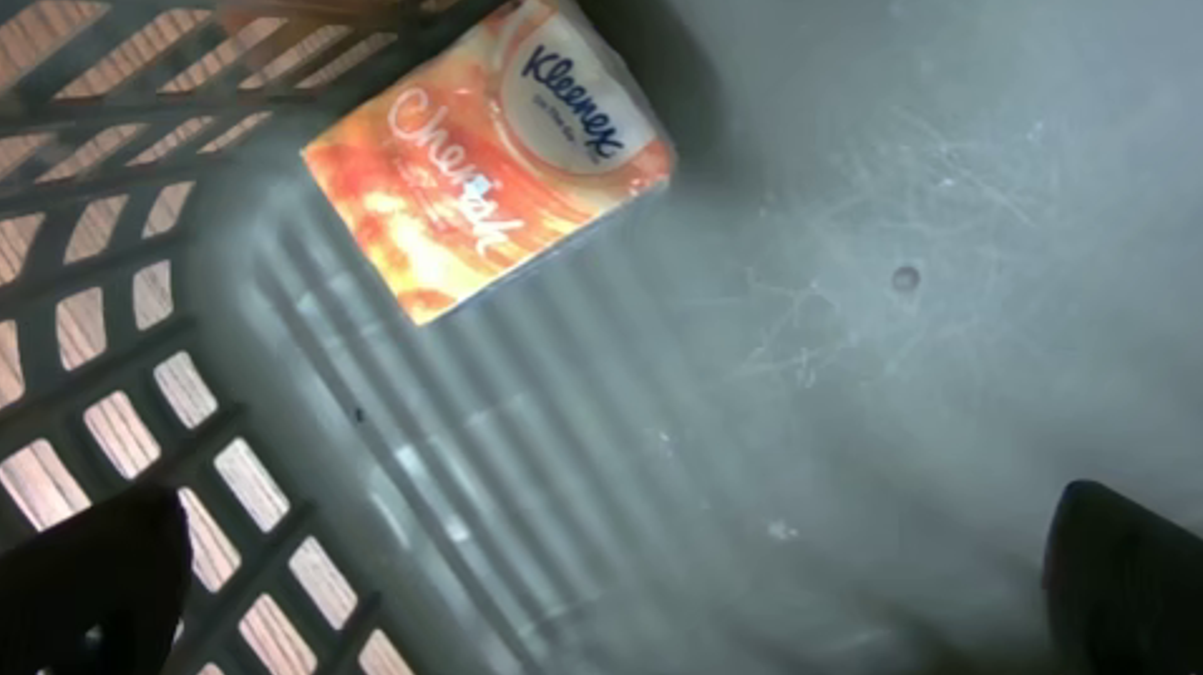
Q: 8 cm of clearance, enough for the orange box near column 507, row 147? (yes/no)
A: yes
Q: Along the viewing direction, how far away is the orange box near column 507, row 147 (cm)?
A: ~18.1 cm
